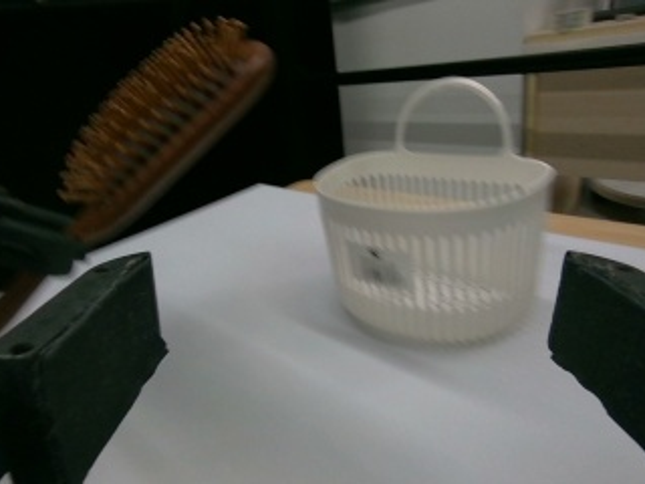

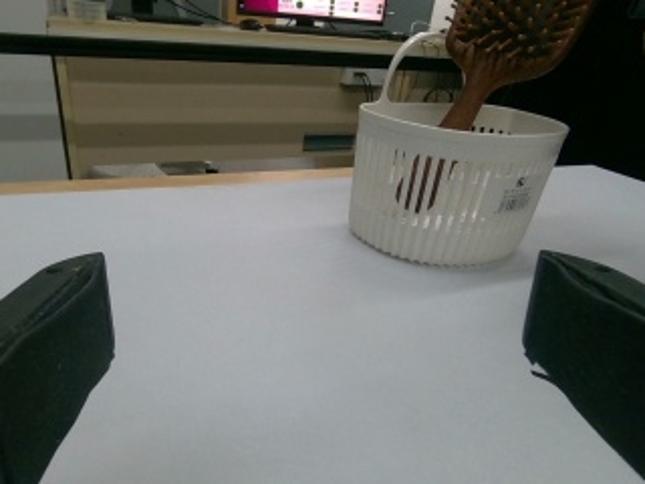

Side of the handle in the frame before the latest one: right.
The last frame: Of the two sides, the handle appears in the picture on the right.
